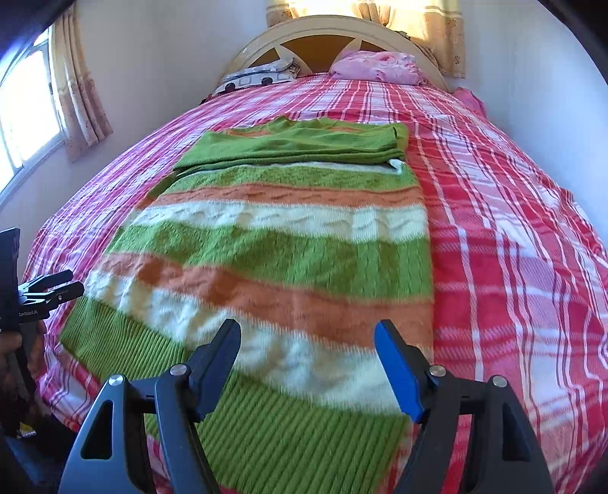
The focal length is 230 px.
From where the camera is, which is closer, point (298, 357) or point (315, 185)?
point (298, 357)

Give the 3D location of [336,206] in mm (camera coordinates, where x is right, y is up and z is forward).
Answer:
(28, 51, 210)

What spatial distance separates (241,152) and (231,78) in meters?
1.564

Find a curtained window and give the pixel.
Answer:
(27, 110)

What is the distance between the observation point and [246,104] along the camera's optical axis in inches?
29.55

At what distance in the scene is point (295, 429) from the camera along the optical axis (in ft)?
0.355

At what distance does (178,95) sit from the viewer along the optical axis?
1627mm

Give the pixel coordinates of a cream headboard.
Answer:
(342, 28)

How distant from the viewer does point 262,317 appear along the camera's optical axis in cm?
15.5

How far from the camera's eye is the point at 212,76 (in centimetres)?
148.0

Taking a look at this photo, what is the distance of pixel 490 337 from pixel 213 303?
20.7 centimetres

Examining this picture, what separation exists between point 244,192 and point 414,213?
0.174m

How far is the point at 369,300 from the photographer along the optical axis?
6.06 inches

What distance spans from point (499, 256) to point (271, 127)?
470mm

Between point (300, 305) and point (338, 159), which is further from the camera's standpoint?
point (338, 159)

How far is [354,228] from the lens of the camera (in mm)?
191

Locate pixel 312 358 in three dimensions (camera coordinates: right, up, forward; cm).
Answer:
(0.4, -6.0, 13.6)

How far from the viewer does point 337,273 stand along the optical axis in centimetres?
16.9

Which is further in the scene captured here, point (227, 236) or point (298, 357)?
point (227, 236)
